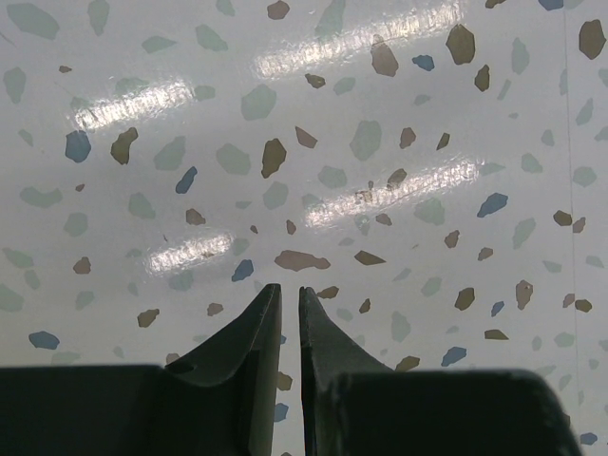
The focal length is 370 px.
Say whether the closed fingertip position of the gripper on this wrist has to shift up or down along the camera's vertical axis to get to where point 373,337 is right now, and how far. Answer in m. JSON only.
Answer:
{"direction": "down", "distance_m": 0.042}

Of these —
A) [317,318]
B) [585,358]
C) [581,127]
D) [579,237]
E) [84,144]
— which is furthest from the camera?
[585,358]

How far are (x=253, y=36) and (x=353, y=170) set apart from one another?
8.1 cm

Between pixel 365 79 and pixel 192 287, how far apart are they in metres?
0.145

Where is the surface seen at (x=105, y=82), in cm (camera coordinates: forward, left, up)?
(17.2, 9.6, 7.0)

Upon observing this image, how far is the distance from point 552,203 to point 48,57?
27.4 centimetres

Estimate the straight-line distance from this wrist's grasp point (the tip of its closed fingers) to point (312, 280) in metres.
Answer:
0.068

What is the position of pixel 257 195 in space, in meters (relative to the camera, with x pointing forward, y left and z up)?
(0.197, 0.028, 0.019)

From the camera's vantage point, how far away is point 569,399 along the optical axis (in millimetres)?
267

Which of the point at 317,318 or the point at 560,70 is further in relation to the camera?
the point at 560,70

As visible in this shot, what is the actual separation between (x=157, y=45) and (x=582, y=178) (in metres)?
0.241

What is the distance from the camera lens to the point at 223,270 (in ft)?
0.680

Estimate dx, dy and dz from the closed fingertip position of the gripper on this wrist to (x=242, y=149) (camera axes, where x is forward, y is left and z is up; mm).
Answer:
(40, 26, 66)

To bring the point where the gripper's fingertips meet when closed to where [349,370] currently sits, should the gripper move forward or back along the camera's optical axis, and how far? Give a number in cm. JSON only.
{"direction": "back", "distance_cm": 7.8}

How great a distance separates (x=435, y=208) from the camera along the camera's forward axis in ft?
0.687

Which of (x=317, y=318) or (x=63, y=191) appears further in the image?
(x=63, y=191)

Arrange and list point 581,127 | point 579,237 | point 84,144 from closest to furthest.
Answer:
point 84,144, point 581,127, point 579,237

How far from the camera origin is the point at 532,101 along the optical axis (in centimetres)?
19.6

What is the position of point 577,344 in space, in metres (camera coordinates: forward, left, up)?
(0.252, -0.184, -0.078)

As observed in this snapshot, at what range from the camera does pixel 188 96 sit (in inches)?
7.02

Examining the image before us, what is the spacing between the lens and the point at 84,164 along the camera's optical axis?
18.3 cm

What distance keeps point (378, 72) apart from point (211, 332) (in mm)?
171

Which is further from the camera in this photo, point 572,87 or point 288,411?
point 288,411

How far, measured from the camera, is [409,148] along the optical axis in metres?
0.197

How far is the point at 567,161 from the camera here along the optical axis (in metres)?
0.210

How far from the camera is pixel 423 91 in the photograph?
18.9 centimetres

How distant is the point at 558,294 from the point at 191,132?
24.3 cm
